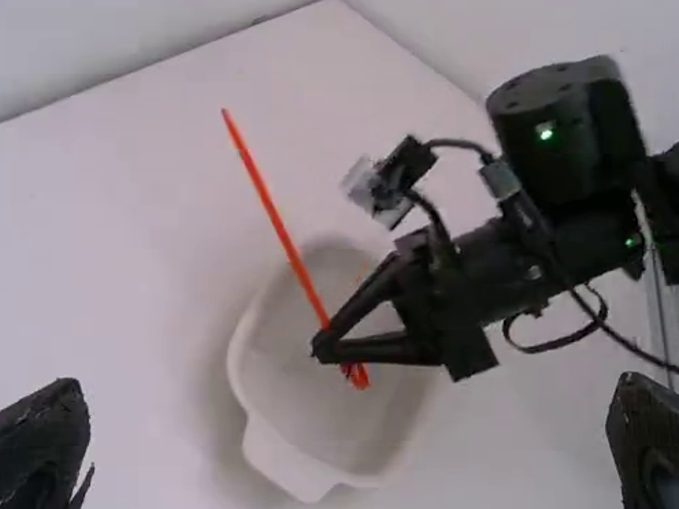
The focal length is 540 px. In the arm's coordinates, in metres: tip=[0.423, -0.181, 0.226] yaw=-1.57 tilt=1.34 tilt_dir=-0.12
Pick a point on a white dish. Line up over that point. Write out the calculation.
White dish: pixel (318, 434)
Going straight down, the gripper lands: below the picture
Offset right in the picture ≈ 0.098 m
Offset up in the picture ≈ 0.129 m
Picture right, in the arm's axes = (cos(yaw), sin(yaw)) = (cos(-1.57), sin(-1.57)) = (0.001, -1.000)
Picture up, in the arm's axes = (-sin(yaw), cos(yaw)) = (1.000, 0.001)
Move = offset right × picture right + offset up × picture up = 0.098 × (0.001, -1.000) + 0.129 × (1.000, 0.001) = (0.129, -0.098) m
New position = tip + move = (0.423, -0.181) + (0.129, -0.098) = (0.552, -0.279) m
Length of the move = √(0.129² + (-0.098)²) = 0.162 m
Lined up before moving (within 0.02 m)? 0.162 ≥ 0.02, so no
